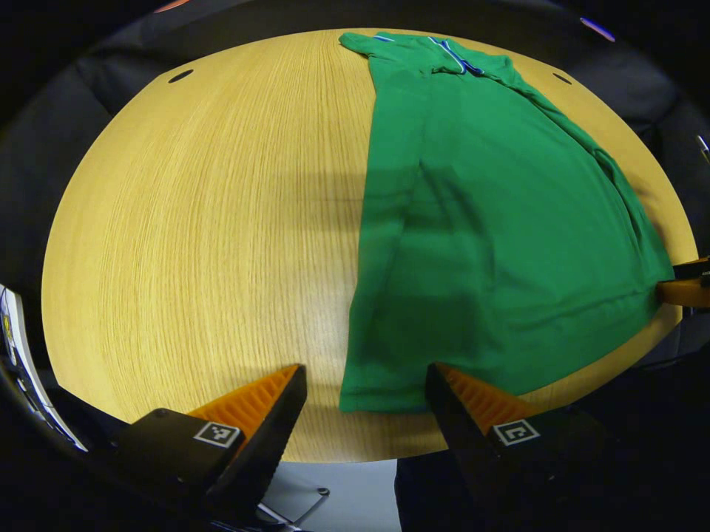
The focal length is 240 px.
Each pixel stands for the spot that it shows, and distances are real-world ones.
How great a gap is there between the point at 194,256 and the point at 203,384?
0.371 feet

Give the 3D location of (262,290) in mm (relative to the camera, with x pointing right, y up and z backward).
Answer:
(-61, -18, -148)

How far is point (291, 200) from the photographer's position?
160 millimetres

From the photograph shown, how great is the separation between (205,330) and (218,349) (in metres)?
0.018

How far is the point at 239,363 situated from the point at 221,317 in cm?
3.9

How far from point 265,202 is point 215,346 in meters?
0.123

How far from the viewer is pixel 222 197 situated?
0.161 m

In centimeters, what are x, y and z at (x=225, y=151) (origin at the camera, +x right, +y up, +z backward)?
(-12.1, 12.0, -17.1)

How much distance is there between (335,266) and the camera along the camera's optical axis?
0.498 feet

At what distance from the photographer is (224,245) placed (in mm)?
153

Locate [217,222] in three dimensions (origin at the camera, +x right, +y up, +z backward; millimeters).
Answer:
(-105, 38, -157)

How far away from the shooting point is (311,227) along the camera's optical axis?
0.156 metres

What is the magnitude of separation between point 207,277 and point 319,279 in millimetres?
85

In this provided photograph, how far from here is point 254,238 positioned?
155mm

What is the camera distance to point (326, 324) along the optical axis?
144 mm

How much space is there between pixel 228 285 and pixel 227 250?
28 millimetres

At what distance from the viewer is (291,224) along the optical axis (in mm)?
157

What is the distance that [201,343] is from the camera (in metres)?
0.139
